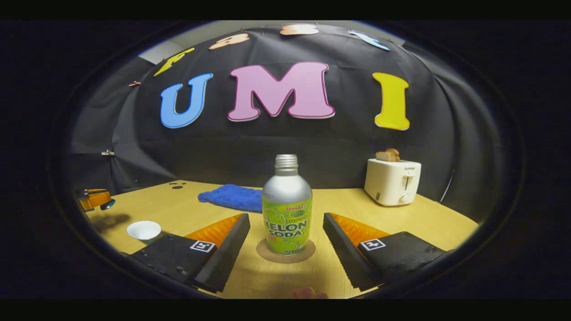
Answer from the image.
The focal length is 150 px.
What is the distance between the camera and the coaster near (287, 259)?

The camera is 7.2 inches from the coaster near (287, 259).

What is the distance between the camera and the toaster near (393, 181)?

The camera is 12.5 inches from the toaster near (393, 181).

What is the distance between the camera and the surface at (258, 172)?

The camera is 21.4 inches from the surface at (258, 172).

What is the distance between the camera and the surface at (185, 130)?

The camera is 19.9 inches from the surface at (185, 130).

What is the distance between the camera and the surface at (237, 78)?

The camera is 17.2 inches from the surface at (237, 78).

